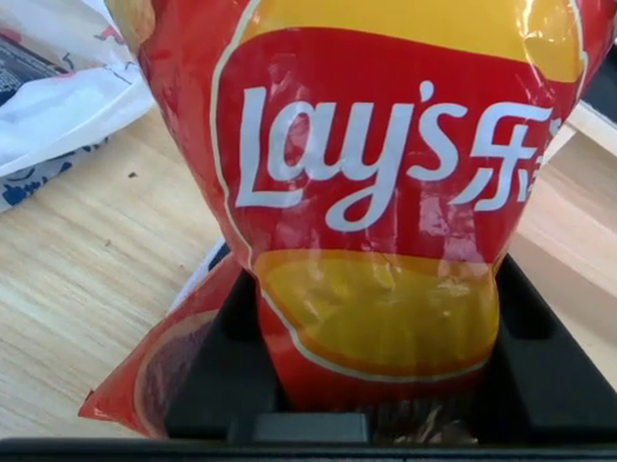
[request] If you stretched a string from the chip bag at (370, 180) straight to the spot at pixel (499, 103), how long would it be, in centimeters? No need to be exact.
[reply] 2cm.
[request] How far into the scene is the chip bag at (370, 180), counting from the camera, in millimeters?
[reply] 64mm.
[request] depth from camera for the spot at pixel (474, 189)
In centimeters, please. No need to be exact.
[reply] 7cm.
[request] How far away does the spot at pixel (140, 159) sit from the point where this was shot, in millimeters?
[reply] 269mm.
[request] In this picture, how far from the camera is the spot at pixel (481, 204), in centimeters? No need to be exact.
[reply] 7cm.
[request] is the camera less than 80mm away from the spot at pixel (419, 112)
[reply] Yes.
